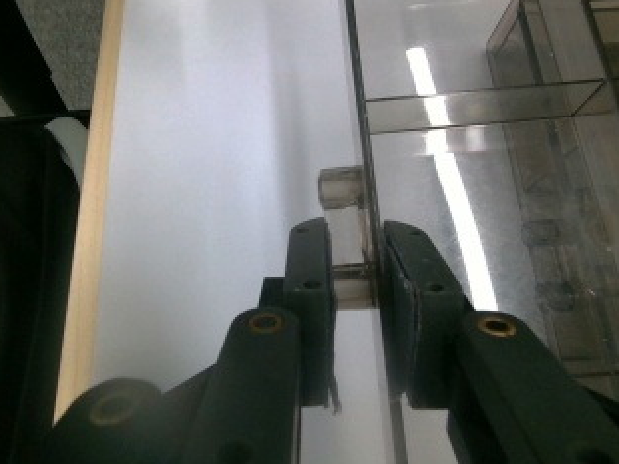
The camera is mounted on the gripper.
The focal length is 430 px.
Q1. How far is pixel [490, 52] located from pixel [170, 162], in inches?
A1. 6.5 inches

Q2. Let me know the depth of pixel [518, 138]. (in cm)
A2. 19.3 centimeters

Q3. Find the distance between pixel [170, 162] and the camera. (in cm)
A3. 20.1 centimeters

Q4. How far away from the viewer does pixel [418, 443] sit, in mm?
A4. 163 millimeters

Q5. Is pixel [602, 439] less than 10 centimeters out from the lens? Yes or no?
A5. yes

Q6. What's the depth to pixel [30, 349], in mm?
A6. 250 millimeters

